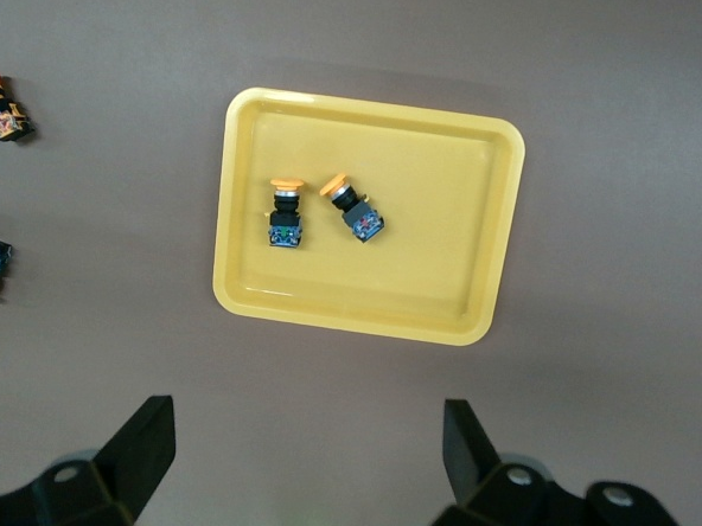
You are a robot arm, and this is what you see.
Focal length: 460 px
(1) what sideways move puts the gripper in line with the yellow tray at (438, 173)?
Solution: Probably 124 millimetres to the right.
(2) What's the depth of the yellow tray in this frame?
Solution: Looks like 537 millimetres.
